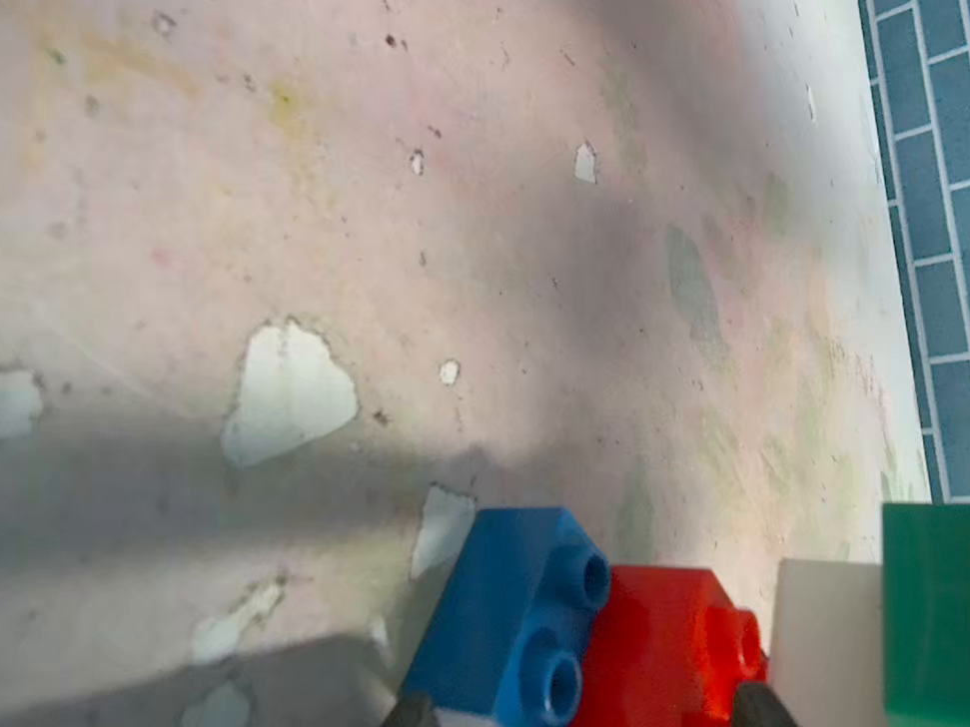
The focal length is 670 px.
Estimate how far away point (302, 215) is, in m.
0.094
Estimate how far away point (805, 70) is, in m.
0.378
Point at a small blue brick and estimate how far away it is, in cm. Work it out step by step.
Location: (506, 639)
Edges: (445, 589), (584, 651)
Span in the image = sqrt((584 - 445)^2 + (651 - 589)^2) = 152 px
True span: about 2.3 cm
Distance from the camera = focal length * true span / span in the image = 670 * 2.3 / 152 = 10.1 cm
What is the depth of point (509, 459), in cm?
12.4
